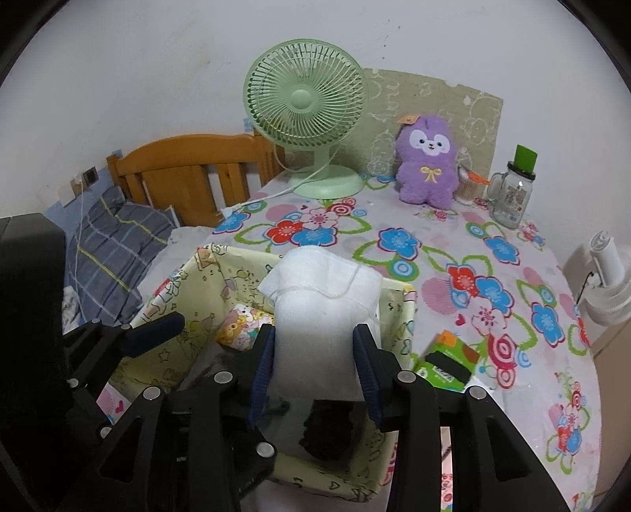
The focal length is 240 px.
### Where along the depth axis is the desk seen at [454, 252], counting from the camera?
0.352 m.

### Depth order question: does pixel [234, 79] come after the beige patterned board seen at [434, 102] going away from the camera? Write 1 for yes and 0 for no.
1

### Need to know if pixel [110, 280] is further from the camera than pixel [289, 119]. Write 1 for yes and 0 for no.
1

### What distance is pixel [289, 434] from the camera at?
I'd estimate 0.174 m.

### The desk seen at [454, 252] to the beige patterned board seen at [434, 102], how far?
That's roughly 0.371 m.

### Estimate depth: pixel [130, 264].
That's 0.652 m.

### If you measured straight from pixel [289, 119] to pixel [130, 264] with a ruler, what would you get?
0.691 m or so.

